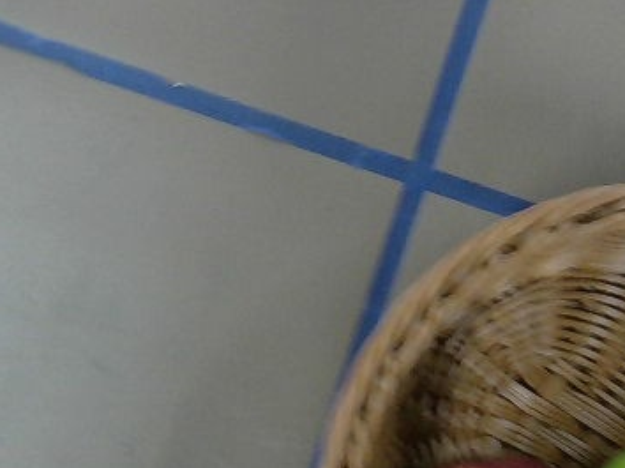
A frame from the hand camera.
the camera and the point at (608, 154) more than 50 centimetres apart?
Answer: Nope
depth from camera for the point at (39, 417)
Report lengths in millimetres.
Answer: It's 362 millimetres away.
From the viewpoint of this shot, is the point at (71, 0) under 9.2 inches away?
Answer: Nope
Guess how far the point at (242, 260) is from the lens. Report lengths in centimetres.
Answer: Around 35.5 centimetres.
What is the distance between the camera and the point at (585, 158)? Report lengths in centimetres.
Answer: Estimated at 35.3 centimetres.
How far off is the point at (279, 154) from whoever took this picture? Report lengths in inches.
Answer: The depth is 13.7 inches.
